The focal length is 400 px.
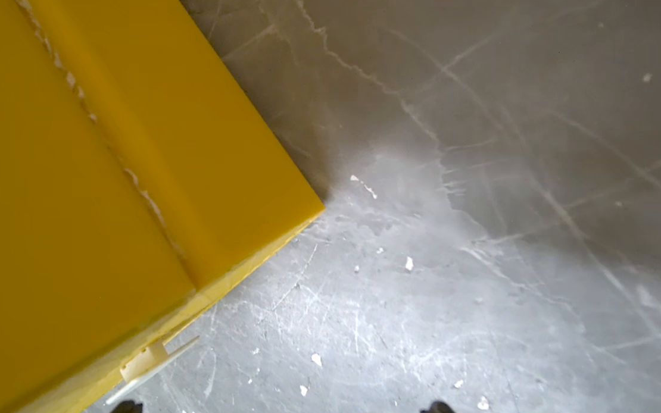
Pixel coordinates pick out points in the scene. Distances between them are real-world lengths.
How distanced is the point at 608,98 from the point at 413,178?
0.185 ft

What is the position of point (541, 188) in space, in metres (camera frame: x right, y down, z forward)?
(0.063, -0.005, 0.134)

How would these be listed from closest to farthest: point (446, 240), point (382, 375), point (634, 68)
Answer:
point (634, 68) → point (446, 240) → point (382, 375)

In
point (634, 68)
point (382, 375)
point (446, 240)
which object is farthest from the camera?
point (382, 375)

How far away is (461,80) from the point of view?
0.135m

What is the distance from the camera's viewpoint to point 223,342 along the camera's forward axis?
19.6 centimetres

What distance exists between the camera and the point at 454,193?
0.143 m

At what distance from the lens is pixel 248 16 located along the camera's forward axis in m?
0.155

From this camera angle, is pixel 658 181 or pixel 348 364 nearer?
pixel 658 181

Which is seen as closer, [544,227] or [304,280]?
[544,227]

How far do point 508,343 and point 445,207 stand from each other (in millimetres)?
48

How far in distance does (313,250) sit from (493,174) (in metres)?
0.071

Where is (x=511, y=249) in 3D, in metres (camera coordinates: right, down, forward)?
(0.057, 0.013, 0.141)

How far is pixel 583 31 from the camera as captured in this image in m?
0.122

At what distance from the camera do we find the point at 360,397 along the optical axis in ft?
0.569

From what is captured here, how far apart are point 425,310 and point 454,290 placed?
0.013m

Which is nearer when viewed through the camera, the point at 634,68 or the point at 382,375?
the point at 634,68

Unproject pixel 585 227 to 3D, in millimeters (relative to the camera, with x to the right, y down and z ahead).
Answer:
(74, 6, 132)

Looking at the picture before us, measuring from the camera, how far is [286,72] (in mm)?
155

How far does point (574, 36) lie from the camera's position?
12.3cm

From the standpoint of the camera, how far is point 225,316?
191 mm

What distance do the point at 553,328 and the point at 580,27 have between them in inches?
3.35
